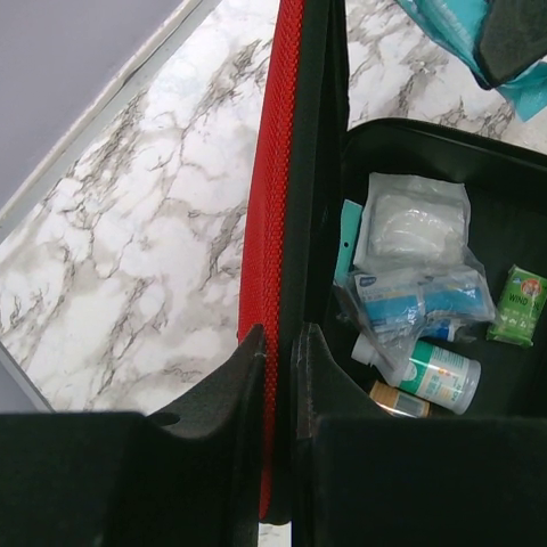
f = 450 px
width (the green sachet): 32mm
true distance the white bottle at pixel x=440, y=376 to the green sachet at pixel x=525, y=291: 103mm
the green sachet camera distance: 366mm
